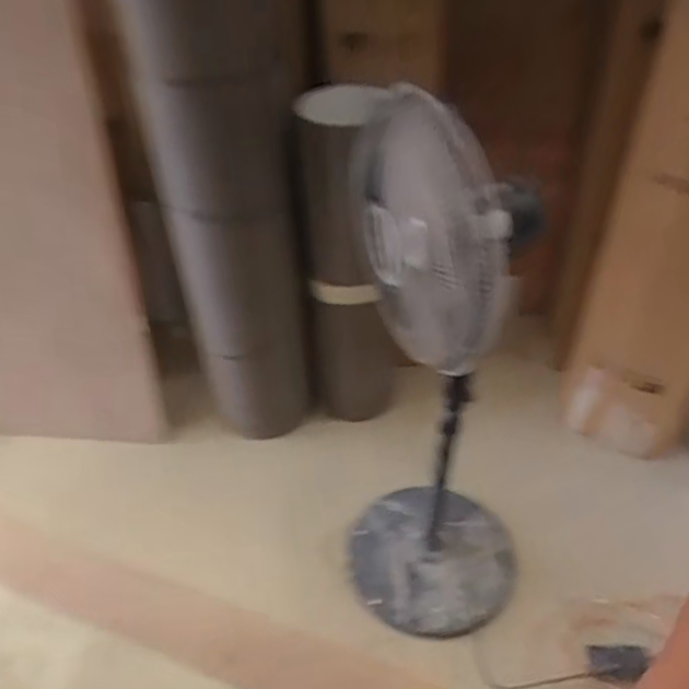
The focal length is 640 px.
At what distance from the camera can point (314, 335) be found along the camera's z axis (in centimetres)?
180.5

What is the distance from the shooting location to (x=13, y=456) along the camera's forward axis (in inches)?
71.02

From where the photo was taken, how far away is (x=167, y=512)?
1789 millimetres

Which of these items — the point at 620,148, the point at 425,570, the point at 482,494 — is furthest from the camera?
the point at 482,494

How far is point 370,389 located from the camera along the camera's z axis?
1966 millimetres

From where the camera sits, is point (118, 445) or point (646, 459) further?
point (118, 445)

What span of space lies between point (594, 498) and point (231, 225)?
107.1cm

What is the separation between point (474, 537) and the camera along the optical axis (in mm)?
1477

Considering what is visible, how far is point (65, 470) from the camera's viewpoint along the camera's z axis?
5.927ft

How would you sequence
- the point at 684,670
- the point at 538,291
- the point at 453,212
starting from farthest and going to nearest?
the point at 538,291
the point at 453,212
the point at 684,670

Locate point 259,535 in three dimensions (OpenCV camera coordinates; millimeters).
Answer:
(-237, 533, 1779)

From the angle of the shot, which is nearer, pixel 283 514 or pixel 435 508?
pixel 435 508

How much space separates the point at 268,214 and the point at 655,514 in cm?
111.6

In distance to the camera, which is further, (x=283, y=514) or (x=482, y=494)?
(x=283, y=514)

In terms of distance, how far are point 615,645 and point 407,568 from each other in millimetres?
440

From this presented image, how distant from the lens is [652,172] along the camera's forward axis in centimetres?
114.9

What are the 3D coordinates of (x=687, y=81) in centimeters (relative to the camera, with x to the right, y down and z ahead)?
(58.4, -44.8, 108.6)

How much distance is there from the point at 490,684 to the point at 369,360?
0.94 meters

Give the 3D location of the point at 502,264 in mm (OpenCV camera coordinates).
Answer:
(195, -99, 787)

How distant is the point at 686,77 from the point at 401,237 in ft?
1.89

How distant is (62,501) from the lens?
5.796ft

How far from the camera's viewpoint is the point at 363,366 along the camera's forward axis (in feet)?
6.36

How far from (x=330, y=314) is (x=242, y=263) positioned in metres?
0.40
